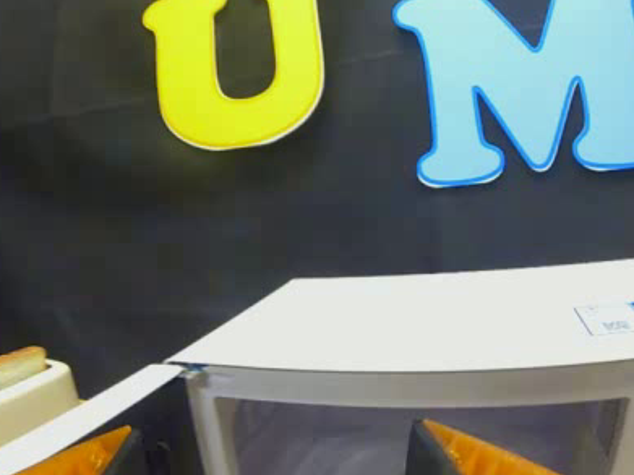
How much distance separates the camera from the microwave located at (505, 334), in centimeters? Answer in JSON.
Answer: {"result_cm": 28.9}
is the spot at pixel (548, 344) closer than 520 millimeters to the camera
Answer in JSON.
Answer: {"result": true}
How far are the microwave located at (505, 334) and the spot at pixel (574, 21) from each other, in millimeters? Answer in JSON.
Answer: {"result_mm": 500}
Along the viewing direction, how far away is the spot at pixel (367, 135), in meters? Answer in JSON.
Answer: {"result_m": 0.676}
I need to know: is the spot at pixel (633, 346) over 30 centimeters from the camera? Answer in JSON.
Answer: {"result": false}
